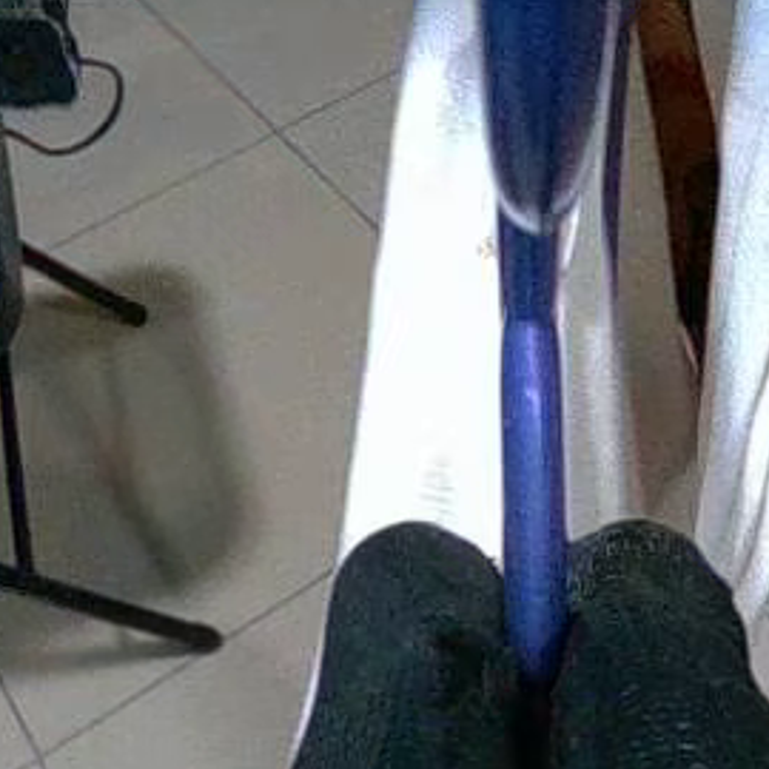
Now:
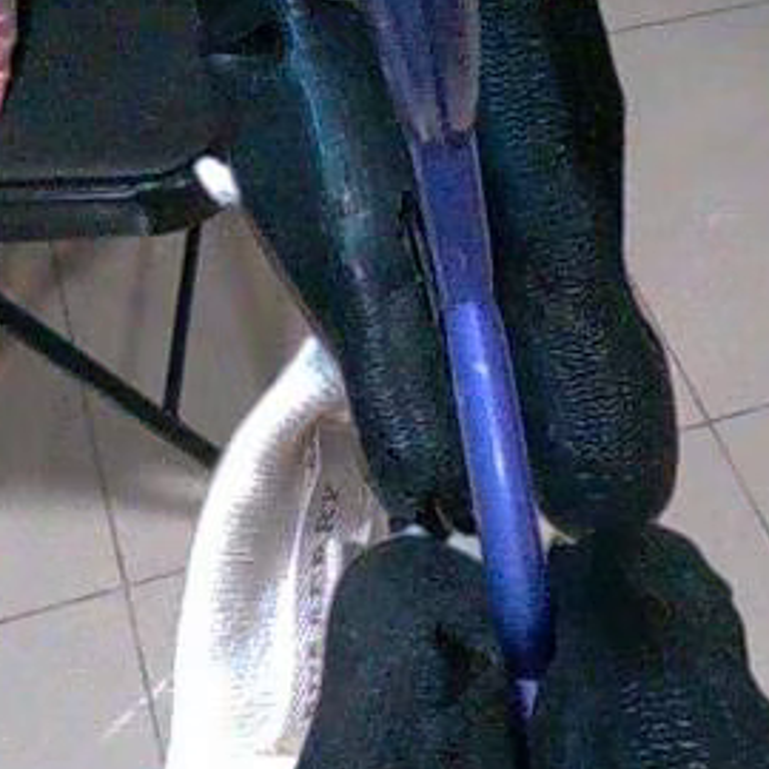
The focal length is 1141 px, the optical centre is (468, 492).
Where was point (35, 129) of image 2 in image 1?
out of view
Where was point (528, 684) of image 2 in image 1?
on the gripper
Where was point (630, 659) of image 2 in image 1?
on the gripper
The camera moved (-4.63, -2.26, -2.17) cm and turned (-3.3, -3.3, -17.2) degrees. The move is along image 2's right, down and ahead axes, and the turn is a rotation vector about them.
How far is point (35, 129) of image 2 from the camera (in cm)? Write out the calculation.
Match in image 1: out of view, so can't triangulate
Estimated depth ~ 75.1 cm
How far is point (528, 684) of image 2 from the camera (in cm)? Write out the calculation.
Match in image 1: it moves with the camera, so can't triangulate
Estimated depth ~ 8.1 cm
